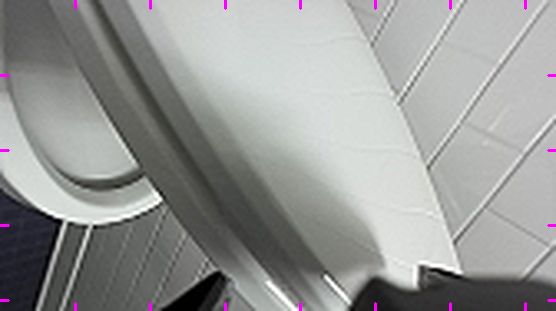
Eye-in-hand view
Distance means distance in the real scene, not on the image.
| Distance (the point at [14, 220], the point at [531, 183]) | 107.4cm. |
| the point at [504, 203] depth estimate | 35.7cm. |
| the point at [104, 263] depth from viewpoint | 85.6cm. |
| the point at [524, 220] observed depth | 34.8cm. |
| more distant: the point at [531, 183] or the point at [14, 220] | The point at [14, 220]. |
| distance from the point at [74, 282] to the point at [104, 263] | 21.4cm. |
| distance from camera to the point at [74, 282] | 96.0cm. |
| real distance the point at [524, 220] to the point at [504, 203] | 2.6cm. |
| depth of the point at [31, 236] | 83.4cm. |
